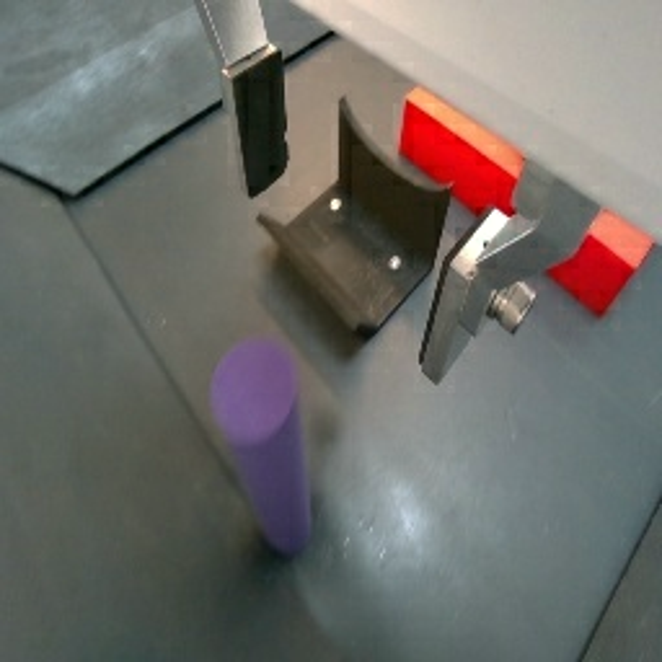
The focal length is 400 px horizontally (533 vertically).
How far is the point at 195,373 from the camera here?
328 millimetres

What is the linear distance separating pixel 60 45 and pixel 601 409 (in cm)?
55.4

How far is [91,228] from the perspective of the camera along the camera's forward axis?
1.304 feet

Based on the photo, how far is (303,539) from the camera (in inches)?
10.21

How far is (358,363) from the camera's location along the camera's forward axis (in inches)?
12.96

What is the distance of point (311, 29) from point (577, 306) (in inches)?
15.86

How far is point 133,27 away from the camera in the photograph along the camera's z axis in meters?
0.430

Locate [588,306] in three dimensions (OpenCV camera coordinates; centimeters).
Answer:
(22.9, -1.6, 34.6)

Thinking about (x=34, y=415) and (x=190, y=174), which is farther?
(x=190, y=174)

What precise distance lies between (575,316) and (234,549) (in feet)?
1.011

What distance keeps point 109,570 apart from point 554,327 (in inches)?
13.61

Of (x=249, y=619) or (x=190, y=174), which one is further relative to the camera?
(x=190, y=174)

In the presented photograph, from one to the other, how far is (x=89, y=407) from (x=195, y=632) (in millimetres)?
127

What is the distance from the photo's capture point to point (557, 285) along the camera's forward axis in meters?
0.357

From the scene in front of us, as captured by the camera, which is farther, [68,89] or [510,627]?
[68,89]

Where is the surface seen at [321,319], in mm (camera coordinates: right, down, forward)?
(-1, -7, 348)

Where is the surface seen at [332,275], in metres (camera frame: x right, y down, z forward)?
(0.008, -0.037, 0.360)

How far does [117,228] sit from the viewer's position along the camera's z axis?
1.302 ft

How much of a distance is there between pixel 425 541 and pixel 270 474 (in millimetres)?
153

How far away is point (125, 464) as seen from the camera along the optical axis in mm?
242

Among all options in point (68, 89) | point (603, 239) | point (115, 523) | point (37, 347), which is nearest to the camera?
point (115, 523)

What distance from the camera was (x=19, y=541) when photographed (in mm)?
184

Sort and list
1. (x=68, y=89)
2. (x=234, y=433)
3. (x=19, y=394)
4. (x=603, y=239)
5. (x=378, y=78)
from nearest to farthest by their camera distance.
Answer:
(x=234, y=433)
(x=19, y=394)
(x=603, y=239)
(x=68, y=89)
(x=378, y=78)
